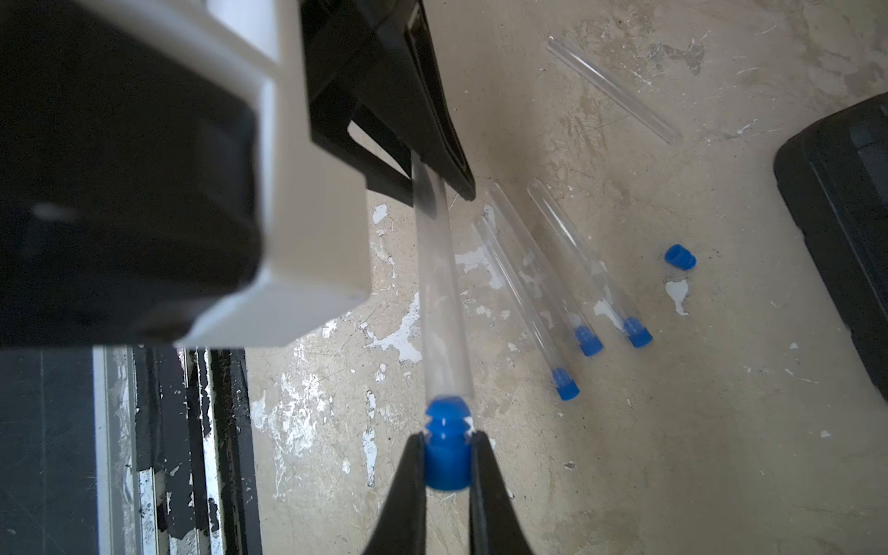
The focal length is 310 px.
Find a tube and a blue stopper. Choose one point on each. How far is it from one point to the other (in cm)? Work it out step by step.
Tube: at (565, 52), depth ≈ 30.4 cm
Blue stopper: at (448, 452), depth ≈ 8.4 cm
Offset across the image ≈ 27.6 cm
Depth offset = 30.4 - 8.4 = 22.0 cm
Straight-line distance = √(offset across the image² + depth offset²) = √(27.6² + 22.0²) = 35.3 cm
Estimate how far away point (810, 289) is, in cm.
28.3
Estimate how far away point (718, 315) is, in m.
0.28
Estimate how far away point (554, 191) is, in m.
0.29
